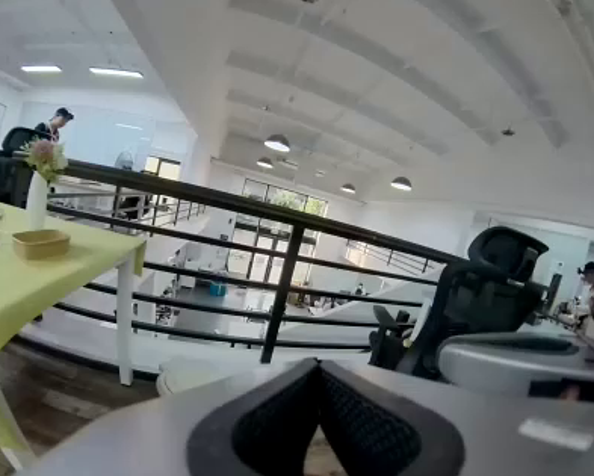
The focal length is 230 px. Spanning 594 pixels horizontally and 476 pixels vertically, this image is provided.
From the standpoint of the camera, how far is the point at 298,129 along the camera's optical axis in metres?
5.723

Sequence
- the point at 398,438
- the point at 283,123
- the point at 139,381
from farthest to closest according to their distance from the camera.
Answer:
the point at 283,123 > the point at 139,381 > the point at 398,438

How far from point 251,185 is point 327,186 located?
246.3 centimetres

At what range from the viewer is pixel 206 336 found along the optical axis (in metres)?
1.131

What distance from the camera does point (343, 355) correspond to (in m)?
1.491

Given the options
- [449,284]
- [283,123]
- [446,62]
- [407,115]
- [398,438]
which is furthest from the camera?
[283,123]

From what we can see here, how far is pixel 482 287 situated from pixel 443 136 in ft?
16.466

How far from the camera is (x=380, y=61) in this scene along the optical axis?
2.967 metres

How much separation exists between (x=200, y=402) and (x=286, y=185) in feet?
24.374

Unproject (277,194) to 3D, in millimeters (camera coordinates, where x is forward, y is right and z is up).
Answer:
(7426, -650, 1445)

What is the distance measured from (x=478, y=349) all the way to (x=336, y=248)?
7.529m

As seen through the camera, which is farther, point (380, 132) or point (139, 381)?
point (380, 132)

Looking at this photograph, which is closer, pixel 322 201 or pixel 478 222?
pixel 478 222

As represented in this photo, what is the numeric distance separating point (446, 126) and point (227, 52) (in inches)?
177.03

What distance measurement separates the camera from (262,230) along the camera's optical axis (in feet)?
25.465

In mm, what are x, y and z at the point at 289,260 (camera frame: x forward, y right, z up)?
(1170, -40, -117)

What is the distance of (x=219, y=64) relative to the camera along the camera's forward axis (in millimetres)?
3525

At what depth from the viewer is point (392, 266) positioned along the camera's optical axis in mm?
6087

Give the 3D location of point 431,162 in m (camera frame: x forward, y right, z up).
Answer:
(5.366, 3.556, 2.056)

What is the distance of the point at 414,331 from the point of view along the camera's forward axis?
124.7 cm

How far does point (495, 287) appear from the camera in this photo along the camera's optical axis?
2.210 feet

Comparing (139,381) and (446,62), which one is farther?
(446,62)

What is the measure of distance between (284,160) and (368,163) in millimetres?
2509
